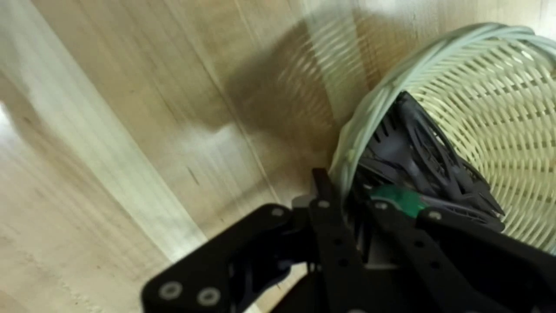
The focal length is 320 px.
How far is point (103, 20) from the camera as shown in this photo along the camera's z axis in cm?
13.7

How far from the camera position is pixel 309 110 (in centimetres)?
18.7

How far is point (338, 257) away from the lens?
8.9 cm

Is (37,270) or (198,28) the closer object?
(198,28)

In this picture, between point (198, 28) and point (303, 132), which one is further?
point (303, 132)

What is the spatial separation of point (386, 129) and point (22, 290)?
224mm

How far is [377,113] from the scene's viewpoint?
13.7 cm

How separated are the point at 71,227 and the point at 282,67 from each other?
143 mm

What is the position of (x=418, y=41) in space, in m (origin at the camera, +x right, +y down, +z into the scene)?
(0.083, -0.068, 0.190)

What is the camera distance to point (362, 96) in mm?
195

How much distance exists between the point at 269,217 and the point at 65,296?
0.157m

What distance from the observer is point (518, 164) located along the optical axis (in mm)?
204

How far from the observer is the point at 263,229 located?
0.352ft

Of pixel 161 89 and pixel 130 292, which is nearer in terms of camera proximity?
pixel 161 89

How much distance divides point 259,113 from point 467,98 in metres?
0.127

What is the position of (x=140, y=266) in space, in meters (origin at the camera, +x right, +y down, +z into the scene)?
(-0.086, 0.068, 0.197)

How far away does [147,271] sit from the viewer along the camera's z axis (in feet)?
0.658

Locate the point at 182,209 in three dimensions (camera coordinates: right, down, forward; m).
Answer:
(-0.057, 0.032, 0.189)

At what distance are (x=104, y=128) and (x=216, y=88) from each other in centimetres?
5.8

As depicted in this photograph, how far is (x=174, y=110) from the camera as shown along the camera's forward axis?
0.533ft

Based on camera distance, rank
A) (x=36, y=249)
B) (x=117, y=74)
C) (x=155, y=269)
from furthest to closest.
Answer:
1. (x=155, y=269)
2. (x=36, y=249)
3. (x=117, y=74)

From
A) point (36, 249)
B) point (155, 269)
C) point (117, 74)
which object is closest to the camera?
point (117, 74)

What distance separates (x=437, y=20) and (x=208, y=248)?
182mm
